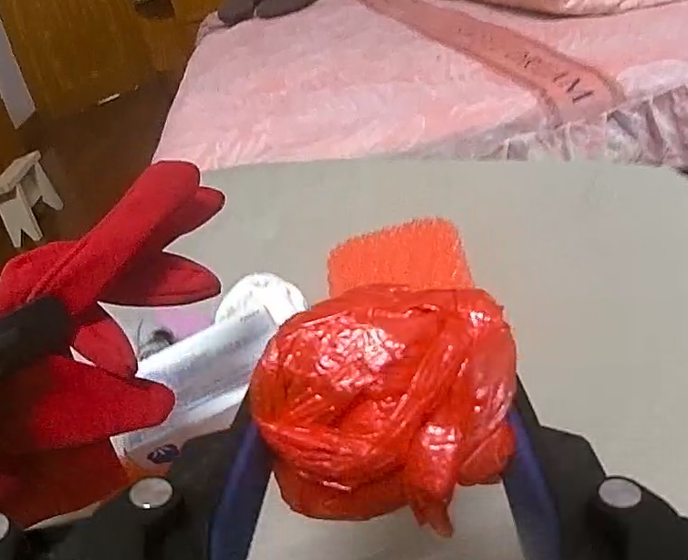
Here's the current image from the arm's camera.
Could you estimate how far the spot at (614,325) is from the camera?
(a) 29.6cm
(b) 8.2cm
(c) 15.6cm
(a) 29.6cm
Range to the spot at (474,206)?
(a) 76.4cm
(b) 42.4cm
(b) 42.4cm
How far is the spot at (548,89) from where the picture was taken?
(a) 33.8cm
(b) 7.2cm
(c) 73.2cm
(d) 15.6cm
(c) 73.2cm
